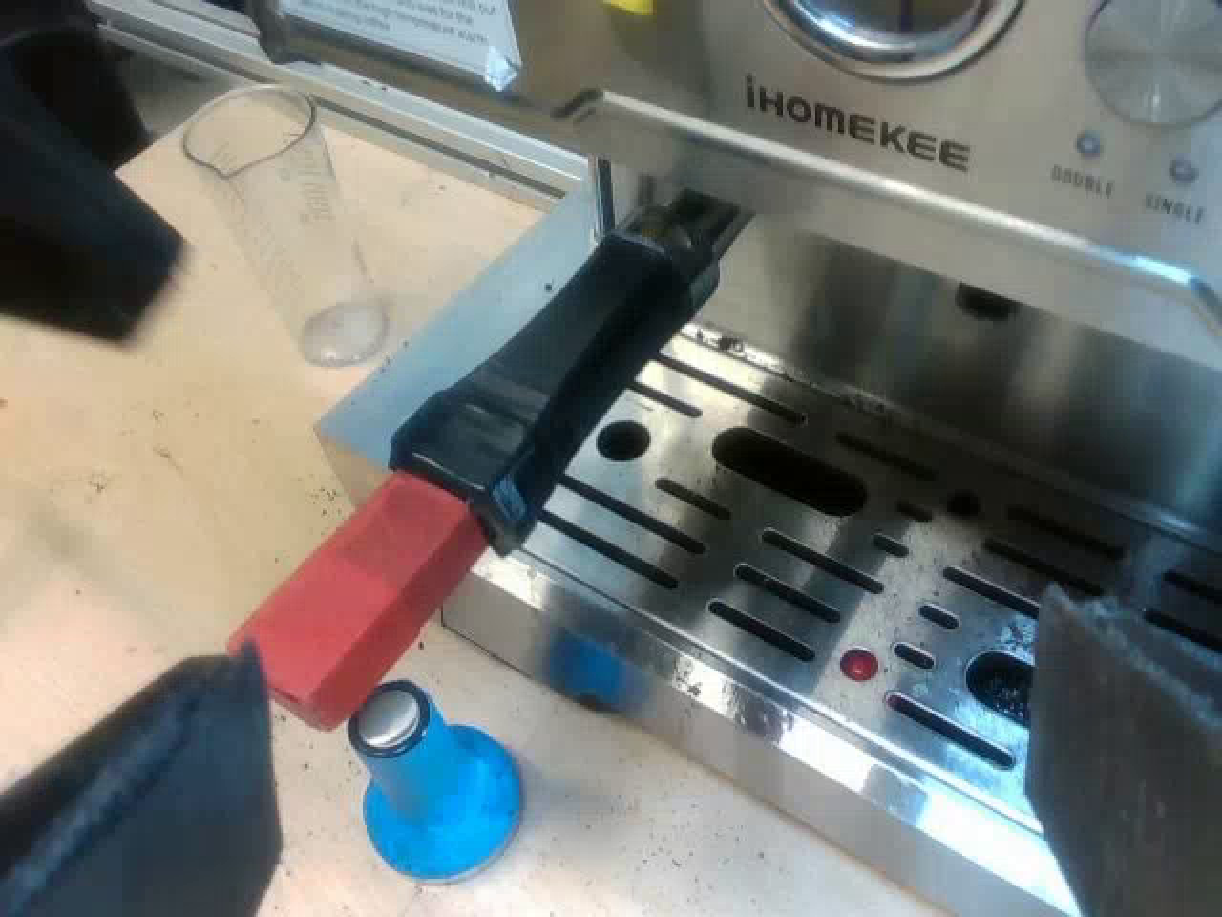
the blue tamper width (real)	47 mm.
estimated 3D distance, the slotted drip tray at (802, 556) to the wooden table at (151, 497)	281 mm.
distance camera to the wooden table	490 mm.
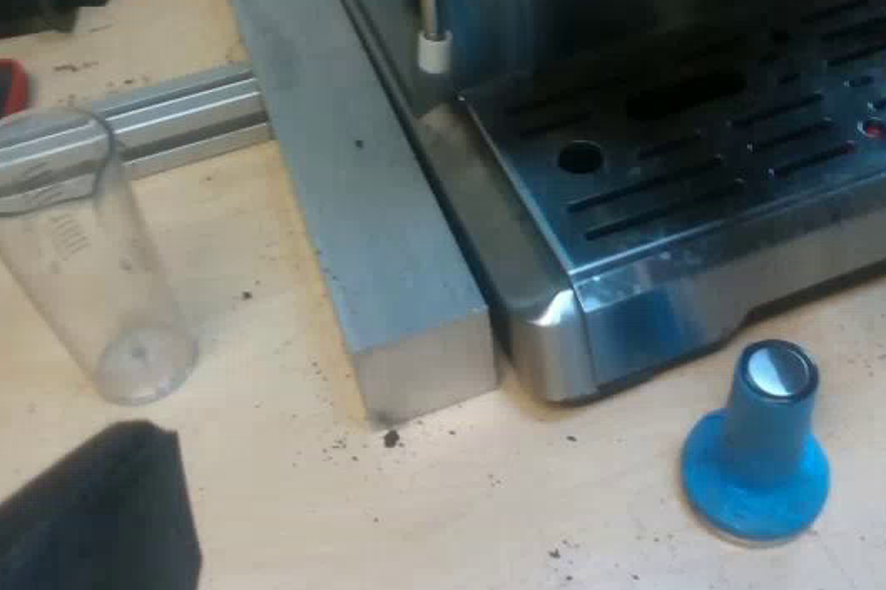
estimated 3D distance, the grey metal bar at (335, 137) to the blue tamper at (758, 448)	213 mm.
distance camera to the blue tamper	324 mm.
